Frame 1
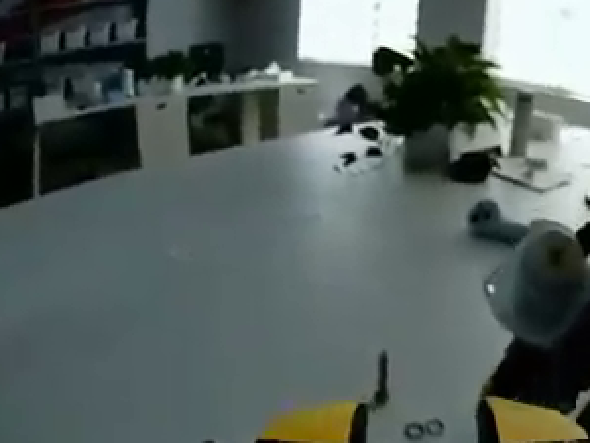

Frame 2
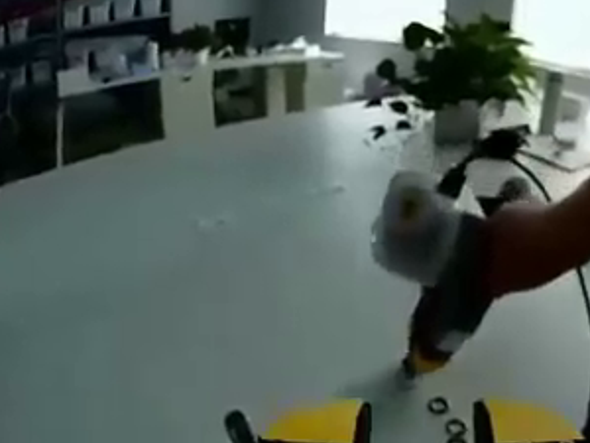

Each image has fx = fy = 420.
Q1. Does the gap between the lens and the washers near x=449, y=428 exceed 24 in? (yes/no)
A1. No.

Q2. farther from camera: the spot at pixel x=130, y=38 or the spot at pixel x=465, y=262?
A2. The spot at pixel x=130, y=38.

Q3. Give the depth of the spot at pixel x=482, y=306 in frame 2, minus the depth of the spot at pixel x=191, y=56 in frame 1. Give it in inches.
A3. -136.6 in.

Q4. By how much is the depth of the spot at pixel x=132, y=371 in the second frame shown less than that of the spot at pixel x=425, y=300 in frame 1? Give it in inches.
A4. 4.7 in.

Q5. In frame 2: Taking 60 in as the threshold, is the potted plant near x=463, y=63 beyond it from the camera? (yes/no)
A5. No.

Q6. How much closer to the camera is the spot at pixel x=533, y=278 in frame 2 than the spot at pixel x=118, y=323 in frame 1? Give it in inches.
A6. 10.4 in.

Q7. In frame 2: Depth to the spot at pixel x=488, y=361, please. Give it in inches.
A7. Roughly 14.9 in.

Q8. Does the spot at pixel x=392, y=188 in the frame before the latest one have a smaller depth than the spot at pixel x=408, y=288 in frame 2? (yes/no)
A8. No.

